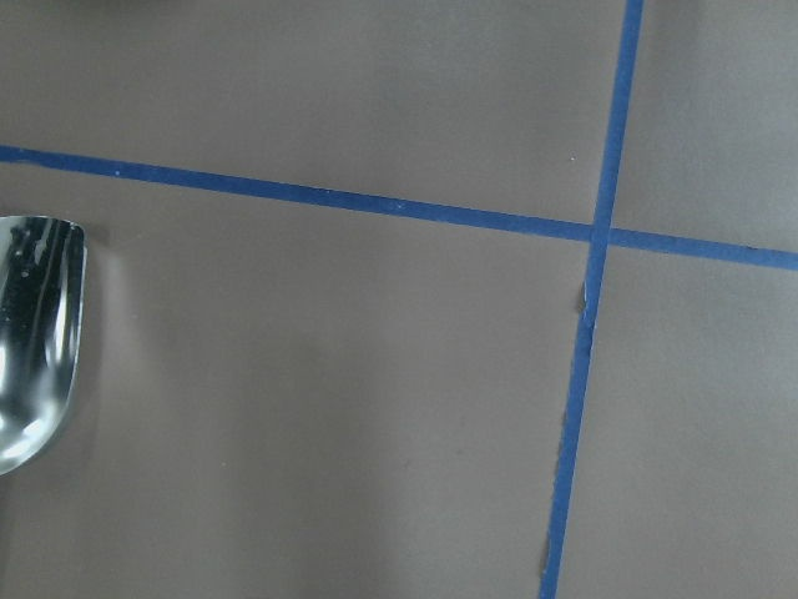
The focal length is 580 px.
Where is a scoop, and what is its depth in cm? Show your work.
Pixel: (43, 252)
Edge pixels: (43, 217), (43, 448)
Size in the image = 448 − 217 = 231 px
Actual size ≈ 13.5 cm
Distance from the camera = focal length × actual size ÷ size in the image = 580 × 13.5 ÷ 231 = 33.9 cm
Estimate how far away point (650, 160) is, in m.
0.34
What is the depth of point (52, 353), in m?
0.33
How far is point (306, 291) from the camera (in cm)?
34.5
